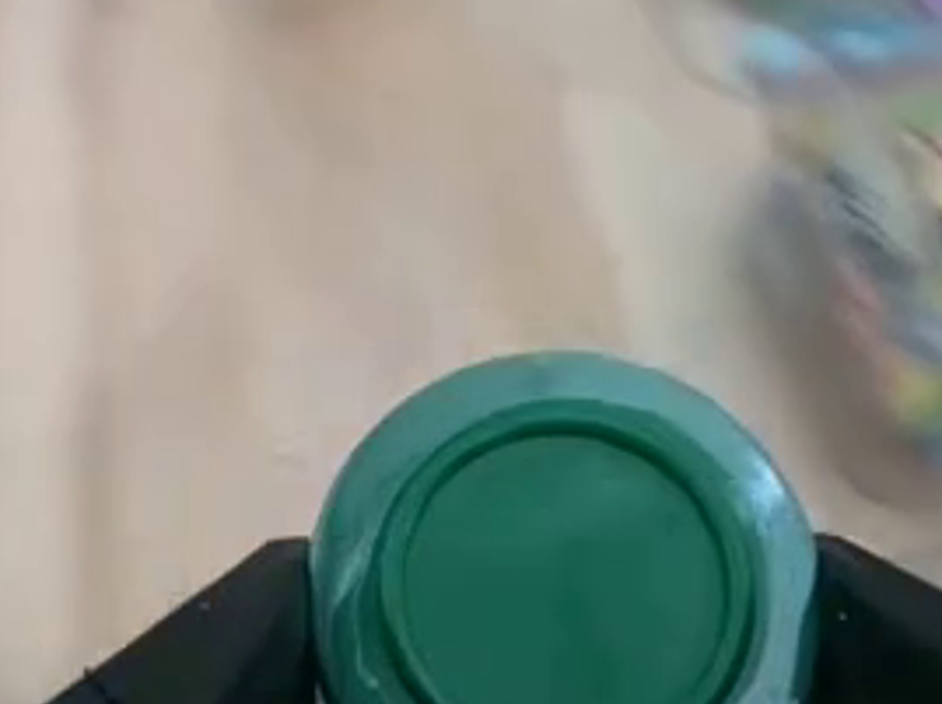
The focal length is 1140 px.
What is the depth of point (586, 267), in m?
0.443
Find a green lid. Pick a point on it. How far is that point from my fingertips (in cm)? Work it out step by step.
Where the fingertips would meet: at (545, 582), depth ≈ 10.9 cm
Green lid: at (565, 583), depth ≈ 9.4 cm
Ahead = object depth - fingertip depth = 9.4 - 10.9 = -1.5 cm
Right of the fingertips ≈ 0.0 cm
Down from the fingertips ≈ -0.2 cm
Straight-line distance = √(ahead² + right² + down²) = √((-1.5)² + 0.0² + (-0.2)²) = 1.5 cm
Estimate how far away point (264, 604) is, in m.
0.088
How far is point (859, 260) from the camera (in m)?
0.381
